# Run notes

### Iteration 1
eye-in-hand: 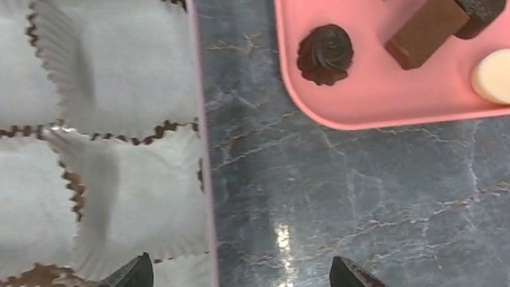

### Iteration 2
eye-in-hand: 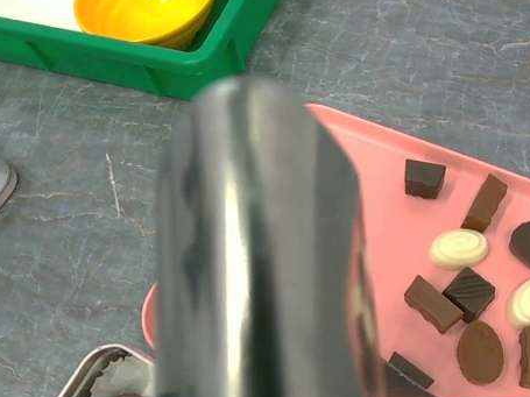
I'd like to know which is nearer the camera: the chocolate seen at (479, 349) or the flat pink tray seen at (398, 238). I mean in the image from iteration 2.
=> The chocolate.
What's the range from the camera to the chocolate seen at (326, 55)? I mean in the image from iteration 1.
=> Roughly 8.3 inches.
